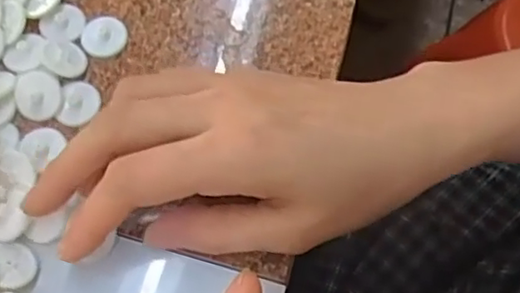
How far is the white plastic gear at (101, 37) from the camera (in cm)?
30.7
